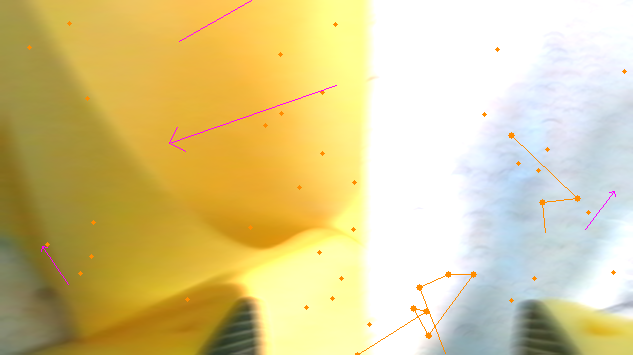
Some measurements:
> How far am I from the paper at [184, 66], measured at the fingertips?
5.4cm
